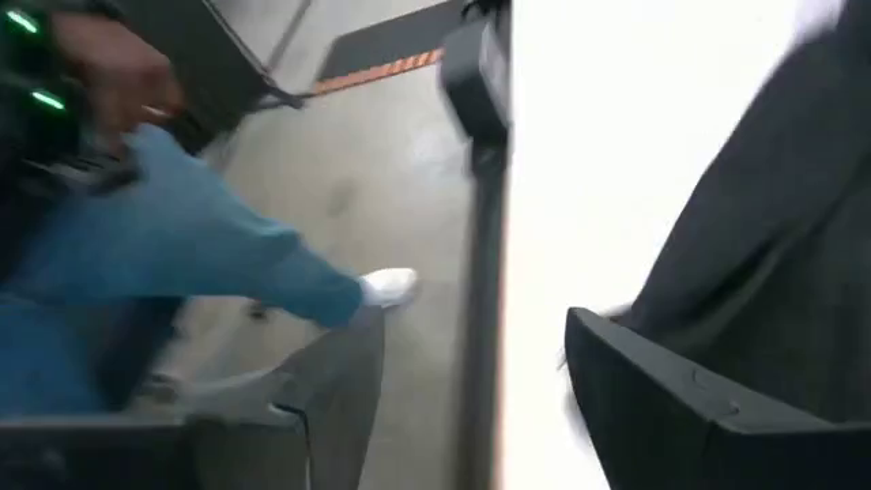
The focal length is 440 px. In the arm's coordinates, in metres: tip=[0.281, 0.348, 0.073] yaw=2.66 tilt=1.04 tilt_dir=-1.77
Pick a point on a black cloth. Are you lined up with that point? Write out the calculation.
Black cloth: pixel (754, 300)
Where the gripper would land if lowered straight down: (546, 399)
Offset right in the image ≈ 0.076 m
Offset up in the image ≈ 0.026 m
Image right, in the arm's axes = (cos(yaw), sin(yaw)) = (cos(2.66), sin(2.66)) = (-0.886, 0.463)
Image up, in the arm's axes = (-sin(yaw), cos(yaw)) = (-0.463, -0.886)
Move = offset right × image right + offset up × image up = 0.076 × (-0.886, 0.463) + 0.026 × (-0.463, -0.886) = (-0.079, 0.012) m
New position = tip + move = (0.281, 0.348) + (-0.079, 0.012) = (0.202, 0.360) m
Distance to move = √((-0.079)² + 0.012²) = 0.080 m
Lined up (within 0.02 m)? 0.080 ≥ 0.02, so no
